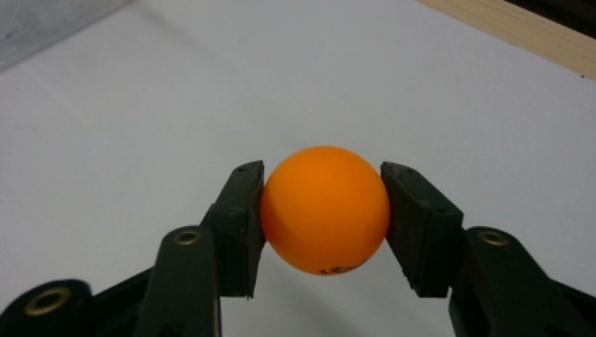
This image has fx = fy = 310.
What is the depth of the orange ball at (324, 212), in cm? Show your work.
Actual span: about 3.5 cm
Endpoints: (324, 146), (324, 274)
Span in the image = 274 - 146 = 128 px
Distance from the camera = focal length * actual span / span in the image = 310 * 3.5 / 128 = 8.5 cm
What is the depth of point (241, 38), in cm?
25.2
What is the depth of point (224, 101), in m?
0.220
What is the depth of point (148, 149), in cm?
20.1
